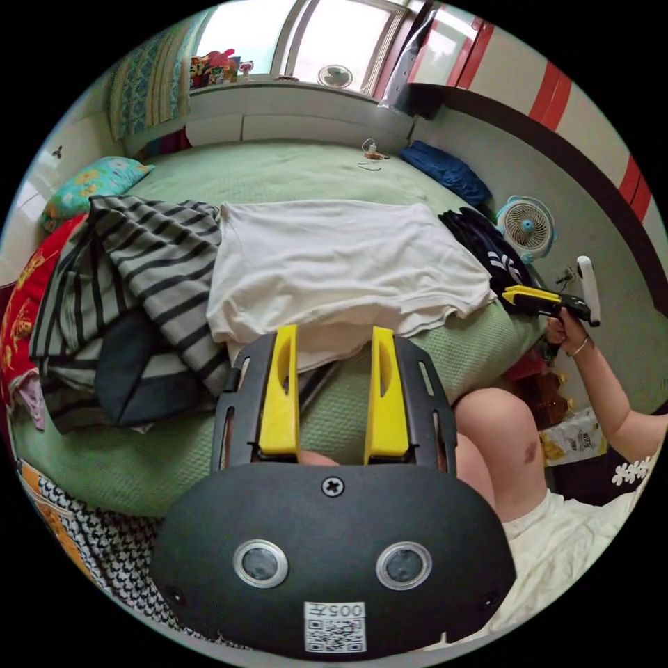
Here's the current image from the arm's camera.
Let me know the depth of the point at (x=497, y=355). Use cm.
Around 31.0 cm
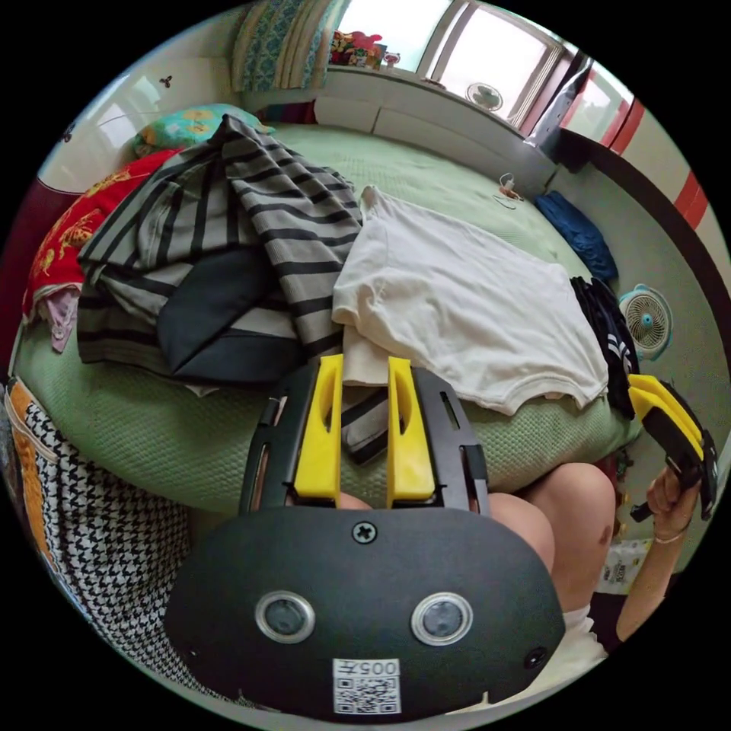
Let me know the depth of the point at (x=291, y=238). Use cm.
Around 15.7 cm
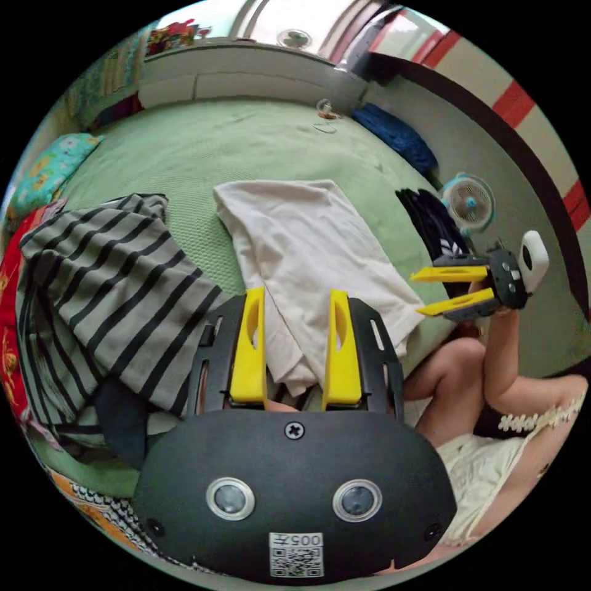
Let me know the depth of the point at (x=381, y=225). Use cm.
Around 35.7 cm
